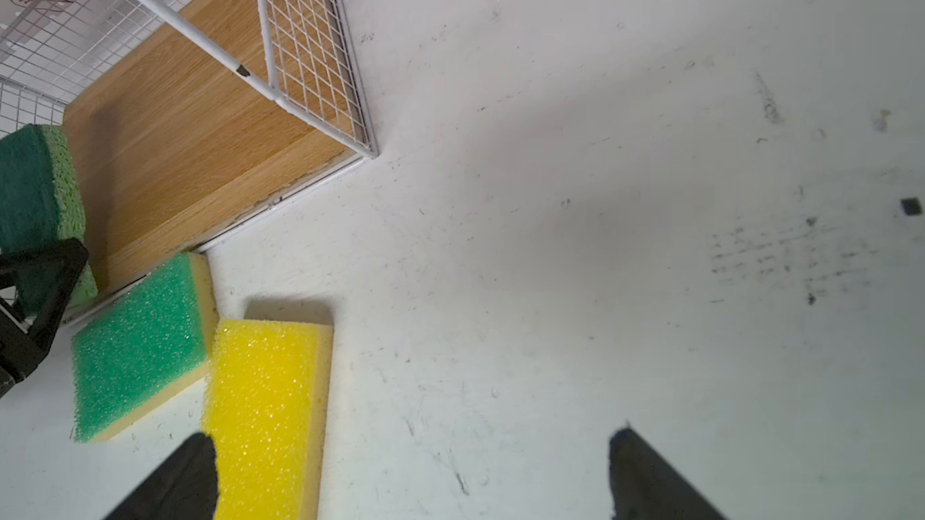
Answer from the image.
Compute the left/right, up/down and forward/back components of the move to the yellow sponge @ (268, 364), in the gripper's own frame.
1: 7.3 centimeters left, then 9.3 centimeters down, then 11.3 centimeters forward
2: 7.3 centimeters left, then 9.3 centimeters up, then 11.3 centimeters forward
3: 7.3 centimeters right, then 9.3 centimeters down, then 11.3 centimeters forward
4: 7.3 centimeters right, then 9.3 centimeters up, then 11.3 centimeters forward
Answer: 1
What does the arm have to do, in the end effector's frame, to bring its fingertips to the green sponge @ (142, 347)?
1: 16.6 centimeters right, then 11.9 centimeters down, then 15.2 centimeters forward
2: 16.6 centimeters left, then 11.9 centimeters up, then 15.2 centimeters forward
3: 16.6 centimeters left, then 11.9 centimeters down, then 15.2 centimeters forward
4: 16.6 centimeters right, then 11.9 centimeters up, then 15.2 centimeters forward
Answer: 3
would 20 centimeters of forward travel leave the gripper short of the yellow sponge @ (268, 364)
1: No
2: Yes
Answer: 1
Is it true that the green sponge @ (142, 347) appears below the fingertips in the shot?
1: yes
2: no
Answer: 2
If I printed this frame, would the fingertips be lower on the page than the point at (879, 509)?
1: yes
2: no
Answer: 2
